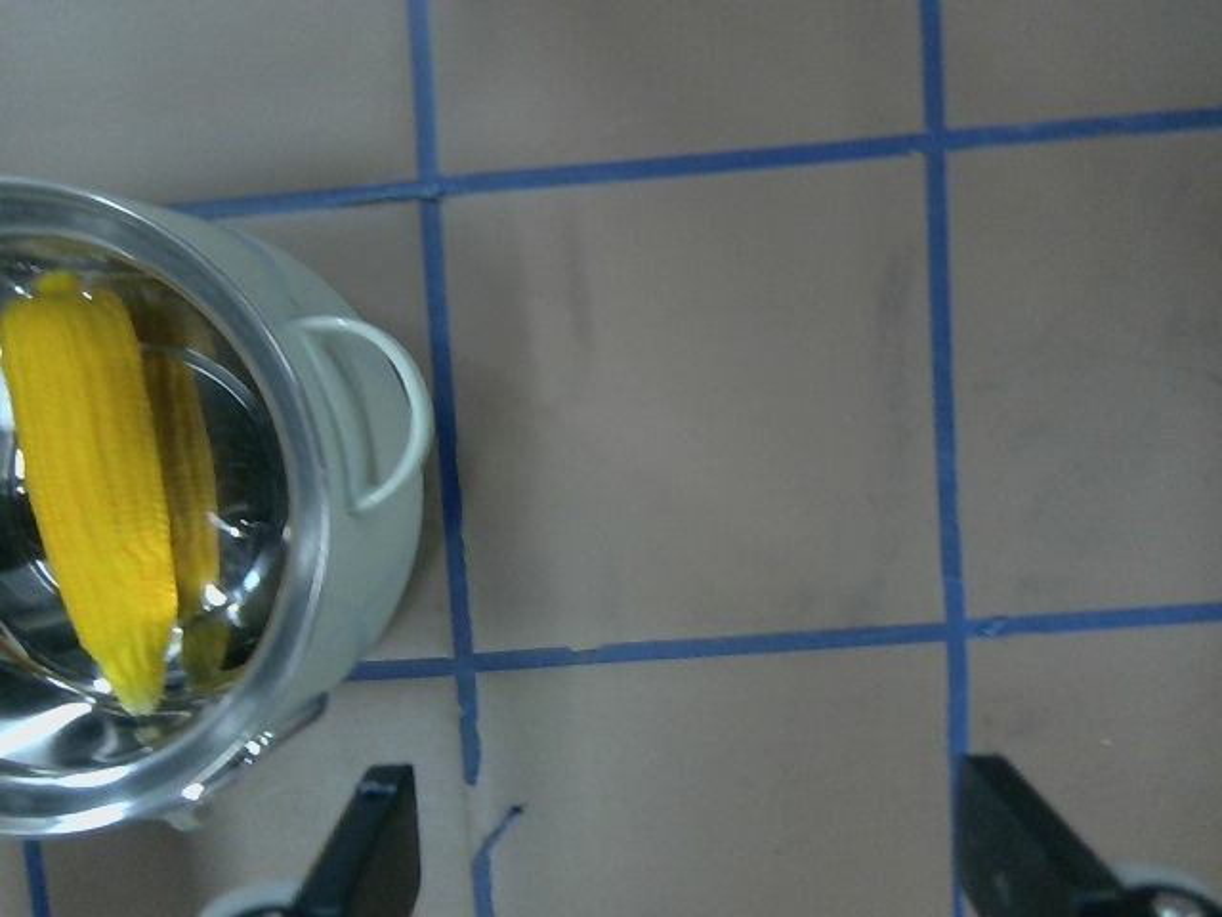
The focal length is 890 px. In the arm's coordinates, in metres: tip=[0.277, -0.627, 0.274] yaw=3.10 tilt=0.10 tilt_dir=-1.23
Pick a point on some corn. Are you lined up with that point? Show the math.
Corn: at (69, 348)
Going straight down, the gripper lands at: (667, 573)
Error right in the image ≈ -0.236 m
Error up in the image ≈ 0.106 m
Image right, in the arm's axes = (cos(yaw), sin(yaw)) = (cos(3.10), sin(3.10)) = (-0.999, 0.042)
Image up, in the arm's axes = (-sin(yaw), cos(yaw)) = (-0.042, -0.999)
Move = error right · image right + error up · image up = -0.236 · (-0.999, 0.042) + 0.106 · (-0.042, -0.999) = (0.231, -0.116) m
Target = tip + move = (0.277, -0.627) + (0.231, -0.116) = (0.508, -0.743) m
Distance to move = √(0.231² + (-0.116)²) = 0.258 m
Lined up (within 0.02 m)? 0.258 ≥ 0.02, so no
